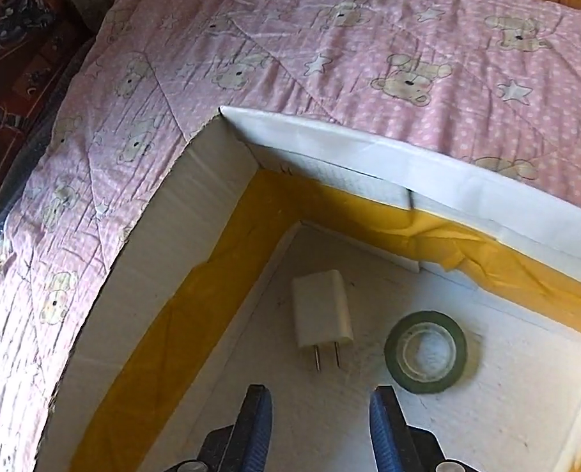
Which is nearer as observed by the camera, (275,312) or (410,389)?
(410,389)

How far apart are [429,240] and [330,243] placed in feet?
0.280

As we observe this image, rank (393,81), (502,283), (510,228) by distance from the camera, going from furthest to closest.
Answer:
1. (393,81)
2. (502,283)
3. (510,228)

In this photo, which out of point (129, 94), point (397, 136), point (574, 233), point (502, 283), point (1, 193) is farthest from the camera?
point (1, 193)

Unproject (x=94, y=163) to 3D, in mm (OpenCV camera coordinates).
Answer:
(-225, -90, 410)

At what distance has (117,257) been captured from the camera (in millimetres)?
155

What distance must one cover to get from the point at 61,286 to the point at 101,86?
27.8 cm

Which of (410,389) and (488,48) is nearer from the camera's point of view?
(410,389)

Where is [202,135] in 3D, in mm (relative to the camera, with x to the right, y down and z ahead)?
(-40, -47, 173)

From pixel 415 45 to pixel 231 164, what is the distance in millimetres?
233

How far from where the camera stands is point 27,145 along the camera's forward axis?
520 millimetres

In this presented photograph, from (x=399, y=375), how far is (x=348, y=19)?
13.45 inches

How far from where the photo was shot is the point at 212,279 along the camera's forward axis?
8.39 inches

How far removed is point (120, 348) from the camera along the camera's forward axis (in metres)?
0.169

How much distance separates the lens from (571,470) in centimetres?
13.6

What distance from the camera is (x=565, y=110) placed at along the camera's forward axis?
24.3 centimetres

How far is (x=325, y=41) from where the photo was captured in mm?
354

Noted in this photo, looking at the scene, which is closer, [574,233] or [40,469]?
[574,233]

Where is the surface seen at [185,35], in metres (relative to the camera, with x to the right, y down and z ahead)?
(-0.139, -0.266, 0.456)

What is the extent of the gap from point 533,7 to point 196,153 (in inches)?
14.52

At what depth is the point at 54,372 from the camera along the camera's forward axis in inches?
12.23

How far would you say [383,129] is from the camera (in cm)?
28.8

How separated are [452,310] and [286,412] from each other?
4.65 inches
